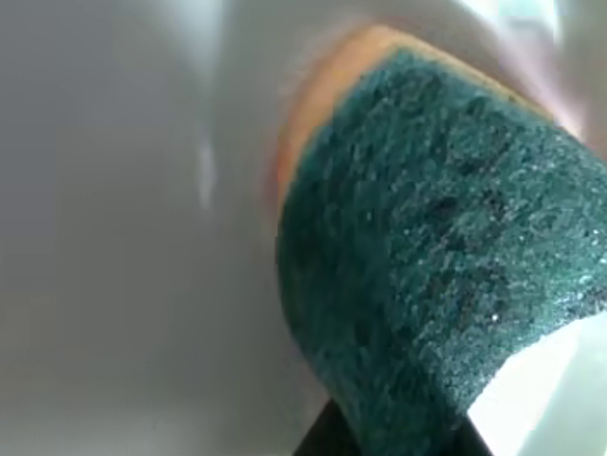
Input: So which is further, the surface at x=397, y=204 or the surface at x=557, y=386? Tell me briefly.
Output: That's the surface at x=557, y=386.
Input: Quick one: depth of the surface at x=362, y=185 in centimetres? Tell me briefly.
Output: Roughly 7.7 centimeters from the viewpoint.
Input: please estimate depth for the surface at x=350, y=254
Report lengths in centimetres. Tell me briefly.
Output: 7.7 centimeters from the camera.
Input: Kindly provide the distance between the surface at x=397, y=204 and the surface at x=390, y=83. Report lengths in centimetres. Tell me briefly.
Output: It's about 1.7 centimeters.
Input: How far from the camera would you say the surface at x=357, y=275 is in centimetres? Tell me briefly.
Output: It's about 7.6 centimeters away.
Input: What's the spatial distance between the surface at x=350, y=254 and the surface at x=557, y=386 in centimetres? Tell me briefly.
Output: Estimated: 8.0 centimeters.
